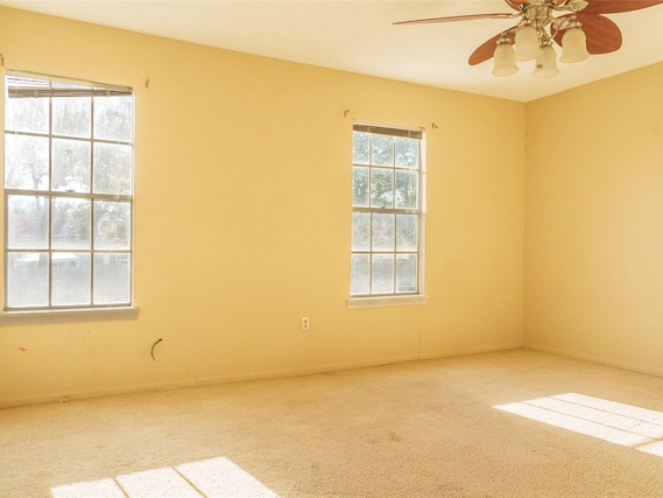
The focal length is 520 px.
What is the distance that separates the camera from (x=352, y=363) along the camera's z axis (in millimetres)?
4560

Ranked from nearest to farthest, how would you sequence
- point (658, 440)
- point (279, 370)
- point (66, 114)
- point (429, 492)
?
point (429, 492) → point (658, 440) → point (66, 114) → point (279, 370)

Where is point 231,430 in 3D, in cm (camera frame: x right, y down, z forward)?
(-58, 105, 301)

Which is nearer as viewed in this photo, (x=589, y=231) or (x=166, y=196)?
(x=166, y=196)

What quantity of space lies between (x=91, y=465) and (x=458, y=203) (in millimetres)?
3845

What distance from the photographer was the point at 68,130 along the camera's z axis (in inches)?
142

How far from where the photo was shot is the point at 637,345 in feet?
14.6

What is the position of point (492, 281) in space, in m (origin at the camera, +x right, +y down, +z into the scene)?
(1.66, 0.34, 5.33)

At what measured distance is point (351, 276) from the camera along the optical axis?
461 centimetres

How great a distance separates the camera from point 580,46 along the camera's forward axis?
2.53 meters

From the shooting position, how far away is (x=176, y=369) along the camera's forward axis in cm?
390

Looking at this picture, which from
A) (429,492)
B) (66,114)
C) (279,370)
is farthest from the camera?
(279,370)

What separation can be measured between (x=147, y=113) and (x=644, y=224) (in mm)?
4143

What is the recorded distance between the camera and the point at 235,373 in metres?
4.10

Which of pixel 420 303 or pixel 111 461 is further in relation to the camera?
pixel 420 303

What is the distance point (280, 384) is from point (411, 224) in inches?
77.2

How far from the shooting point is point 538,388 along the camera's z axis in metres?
3.91

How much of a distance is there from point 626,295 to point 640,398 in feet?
3.84

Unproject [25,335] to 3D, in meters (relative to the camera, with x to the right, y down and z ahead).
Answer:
(-2.01, 0.57, 3.45)

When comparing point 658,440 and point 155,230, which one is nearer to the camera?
point 658,440

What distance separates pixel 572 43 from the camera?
8.31ft

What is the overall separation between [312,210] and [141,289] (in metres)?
1.50

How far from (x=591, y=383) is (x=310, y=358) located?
7.42 feet
